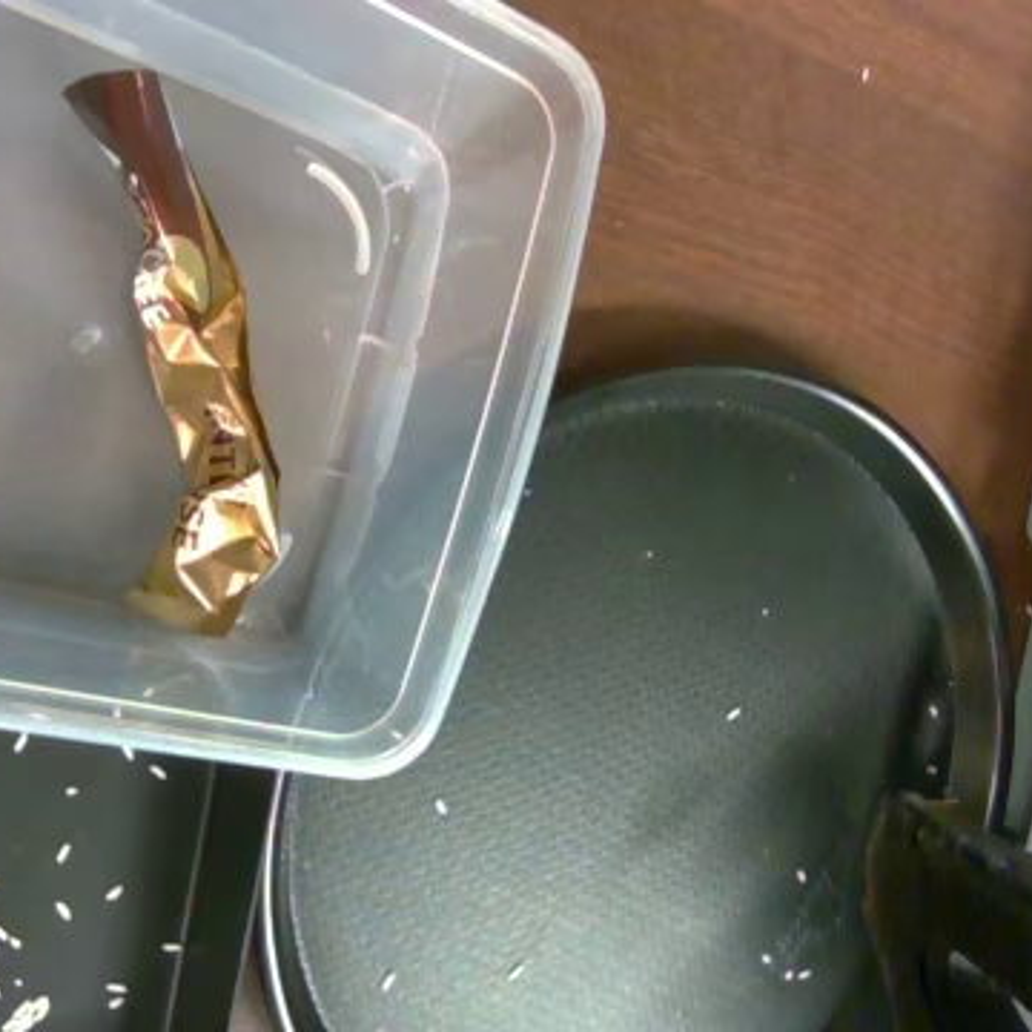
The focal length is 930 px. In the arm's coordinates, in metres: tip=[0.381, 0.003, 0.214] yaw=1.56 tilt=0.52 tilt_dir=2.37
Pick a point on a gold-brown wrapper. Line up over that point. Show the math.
Gold-brown wrapper: pixel (219, 557)
Where the gripper would land: (173, 576)
Offset right in the picture ≈ 0.013 m
Offset up in the picture ≈ 0.005 m
Picture right, in the arm's axes = (cos(yaw), sin(yaw)) = (cos(1.56), sin(1.56)) = (0.011, 1.000)
Picture up, in the arm's axes = (-sin(yaw), cos(yaw)) = (-1.000, 0.011)
Move = offset right × picture right + offset up × picture up = 0.013 × (0.011, 1.000) + 0.005 × (-1.000, 0.011) = (-0.005, 0.013) m
Goal = tip + move = (0.381, 0.003) + (-0.005, 0.013) = (0.376, 0.016) m
Distance to move = √((-0.005)² + 0.013²) = 0.014 m
Lined up already (within 0.02 m)? 0.014 < 0.02, so yes
